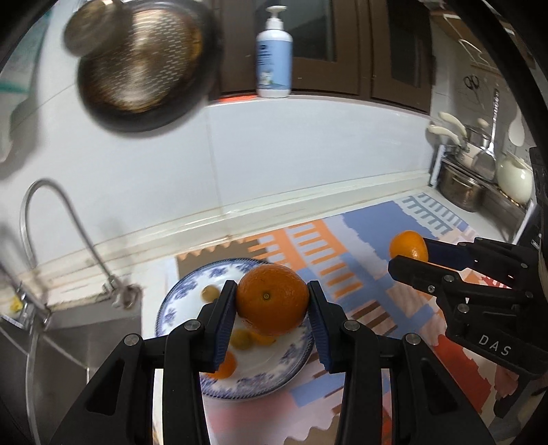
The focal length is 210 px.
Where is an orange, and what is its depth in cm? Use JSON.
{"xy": [271, 294], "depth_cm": 10.0}
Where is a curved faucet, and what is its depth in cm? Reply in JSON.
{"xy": [124, 294], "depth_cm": 28.4}
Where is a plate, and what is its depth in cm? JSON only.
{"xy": [265, 368], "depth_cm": 20.7}
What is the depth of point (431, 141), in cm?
50.6
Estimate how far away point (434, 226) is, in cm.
41.7
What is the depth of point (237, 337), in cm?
22.5
